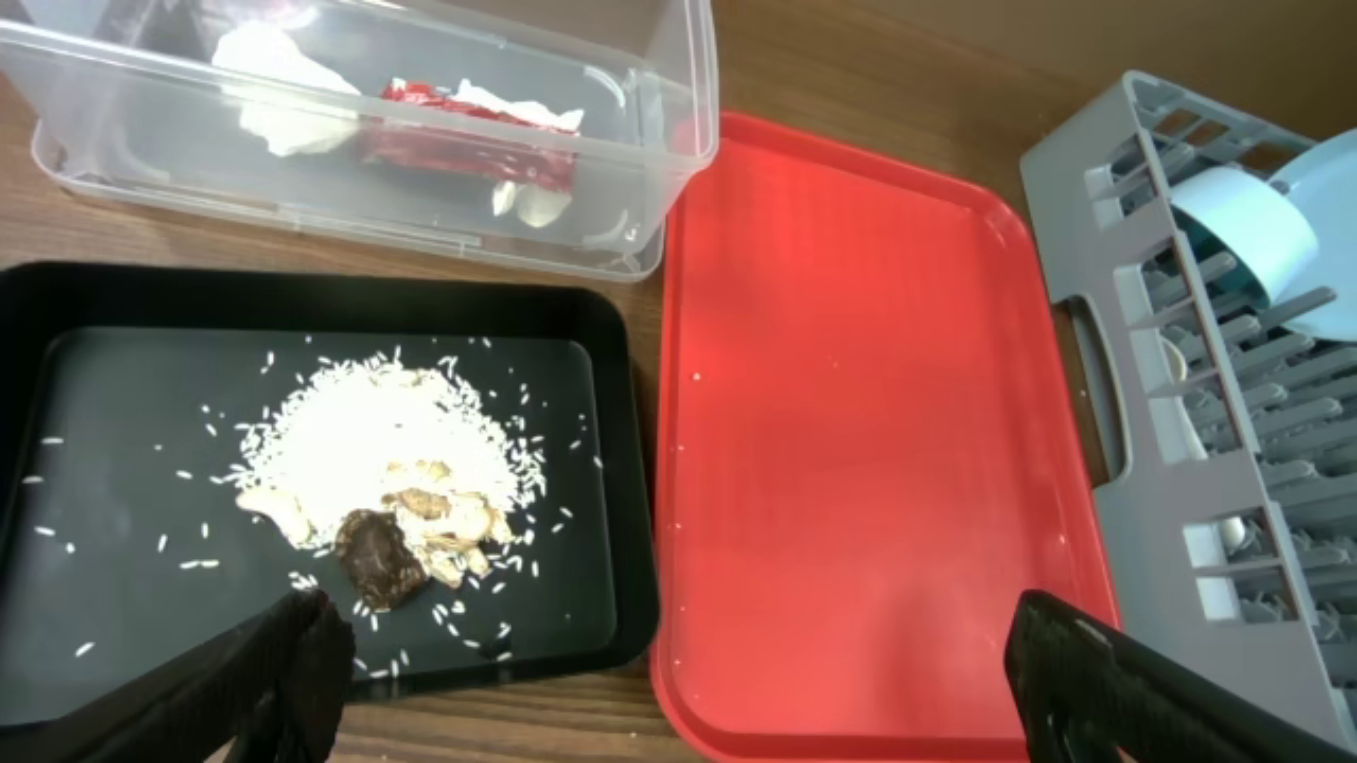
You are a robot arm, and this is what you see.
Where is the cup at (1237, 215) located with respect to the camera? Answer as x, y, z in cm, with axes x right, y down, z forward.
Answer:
(39.5, -12.0, 48.2)
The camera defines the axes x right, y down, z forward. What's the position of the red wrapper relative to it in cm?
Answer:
(-11.9, -10.9, 31.5)
